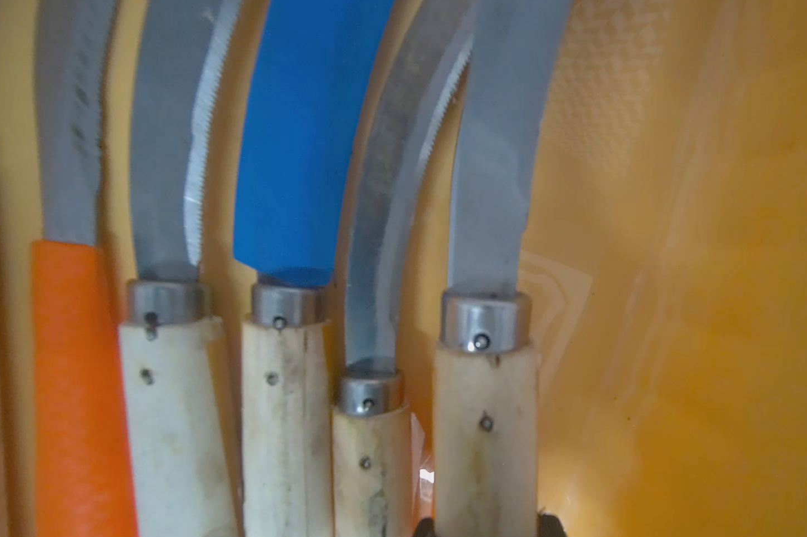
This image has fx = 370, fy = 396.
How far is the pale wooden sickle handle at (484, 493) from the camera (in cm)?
7.3
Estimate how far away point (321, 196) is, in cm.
8.6
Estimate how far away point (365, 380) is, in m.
0.087
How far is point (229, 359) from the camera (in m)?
0.093
